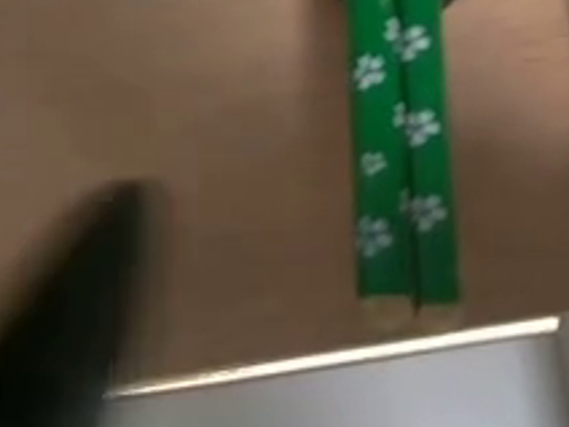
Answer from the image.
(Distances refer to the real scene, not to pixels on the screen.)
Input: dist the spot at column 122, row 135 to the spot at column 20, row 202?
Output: approx. 19 mm
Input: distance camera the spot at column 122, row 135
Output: approx. 141 mm
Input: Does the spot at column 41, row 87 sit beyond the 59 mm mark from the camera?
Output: yep
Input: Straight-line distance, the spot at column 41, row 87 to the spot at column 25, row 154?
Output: approx. 11 mm
